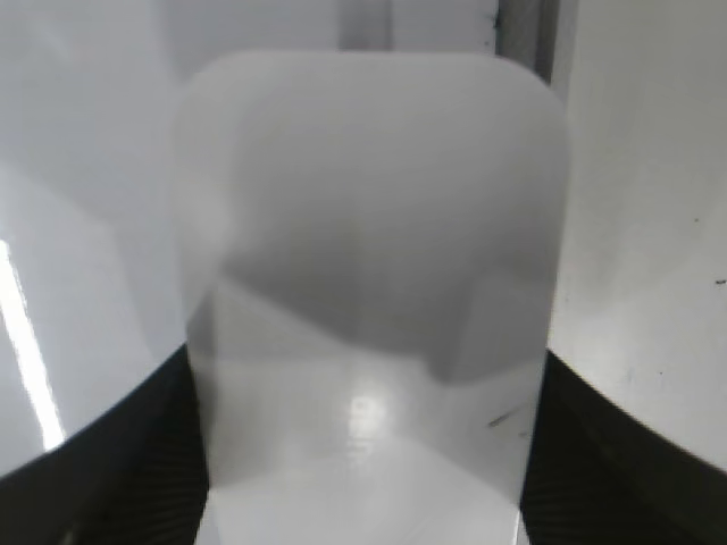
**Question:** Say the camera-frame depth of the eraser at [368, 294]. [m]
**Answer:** About 0.087 m

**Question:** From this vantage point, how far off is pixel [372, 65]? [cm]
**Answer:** About 7.9 cm

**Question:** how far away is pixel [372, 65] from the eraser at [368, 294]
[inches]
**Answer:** About 1.3 in

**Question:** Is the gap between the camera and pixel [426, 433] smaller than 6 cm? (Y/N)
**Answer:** N

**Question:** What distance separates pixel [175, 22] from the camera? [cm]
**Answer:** About 12.4 cm

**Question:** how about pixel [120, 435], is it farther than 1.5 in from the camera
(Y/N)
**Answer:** Y

